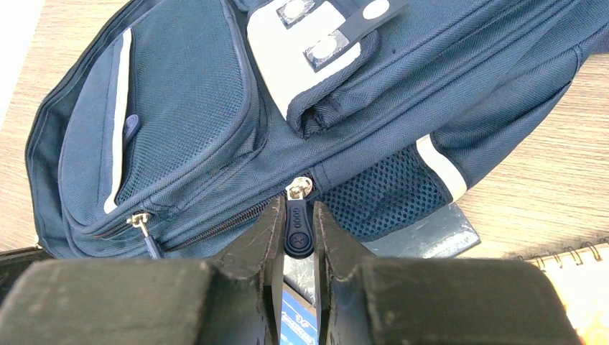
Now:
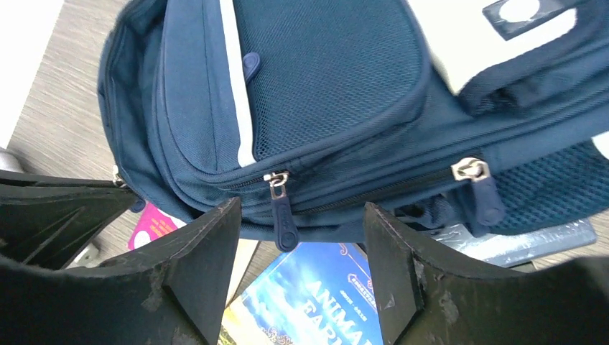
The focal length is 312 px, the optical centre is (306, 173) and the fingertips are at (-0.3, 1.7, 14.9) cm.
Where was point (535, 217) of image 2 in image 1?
[379, 226]
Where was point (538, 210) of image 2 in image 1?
[382, 219]
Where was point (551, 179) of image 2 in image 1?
[389, 189]
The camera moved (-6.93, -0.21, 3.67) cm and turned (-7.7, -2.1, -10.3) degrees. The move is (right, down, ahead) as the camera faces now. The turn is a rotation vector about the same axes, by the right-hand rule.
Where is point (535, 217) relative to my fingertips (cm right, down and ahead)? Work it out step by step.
In image 1: (379, 226)
Lens distortion: small
Corrected for the turn = (379, 226) rotated by (7.7, 2.1, 10.3) degrees = (383, 197)
Parallax in x = 383 − 535 = -152 px
Pixels from centre = 383 − 306 = 77 px
Depth = (focal length × move right − pixels from centre × move ahead) ÷ parallax = (312 × (-6.93) − 77 × 3.67) ÷ (-152) = (-2162.16 − 282.59) ÷ (-152) = -2444.75 ÷ (-152) = 16.1 cm
Right of the camera ≈ 12.0 cm
Down from the camera ≈ 2.3 cm
From the fingertips = (right, down, depth) − fingertips = (12.0, 2.3, 16.1) − (-0.3, 1.7, 14.9) = (12.3, 0.6, 1.2) cm
Would the fingertips close on that exact spot? no
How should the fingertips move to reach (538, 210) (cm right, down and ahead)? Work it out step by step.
In image 1: (382, 219)
Lens distortion: small
Corrected for the turn = (382, 219) rotated by (7.7, 2.1, 10.3) degrees = (387, 191)
Parallax in x = 387 − 538 = -151 px
Pixels from centre = 387 − 306 = 81 px
Depth = (focal length × move right − pixels from centre × move ahead) ÷ parallax = (312 × (-6.93) − 81 × 3.67) ÷ (-151) = (-2162.16 − 297.27) ÷ (-151) = -2459.43 ÷ (-151) = 16.3 cm
Right of the camera ≈ 12.3 cm
Down from the camera ≈ 1.9 cm
From the fingertips = (right, down, depth) − fingertips = (12.3, 1.9, 16.3) − (-0.3, 1.7, 14.9) = (12.6, 0.2, 1.4) cm
Would the fingertips close on that exact spot? no
